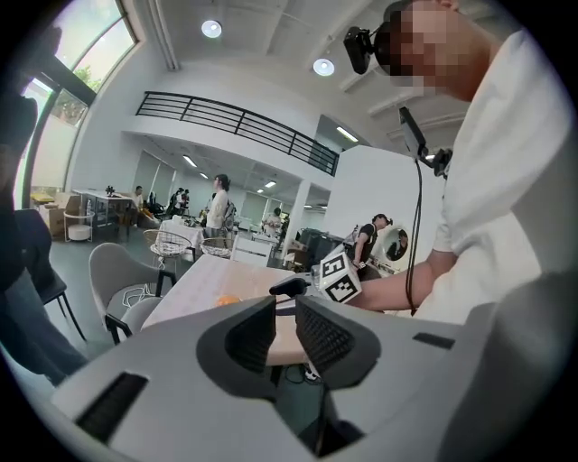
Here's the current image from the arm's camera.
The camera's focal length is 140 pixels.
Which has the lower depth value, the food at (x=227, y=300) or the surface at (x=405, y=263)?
the food at (x=227, y=300)
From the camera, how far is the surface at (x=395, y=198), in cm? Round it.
around 218 centimetres
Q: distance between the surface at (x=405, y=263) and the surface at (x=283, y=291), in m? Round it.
around 2.42 metres
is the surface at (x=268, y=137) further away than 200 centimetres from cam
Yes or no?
yes
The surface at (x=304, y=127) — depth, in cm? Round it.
around 370 centimetres
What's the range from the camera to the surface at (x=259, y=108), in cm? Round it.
around 308 centimetres
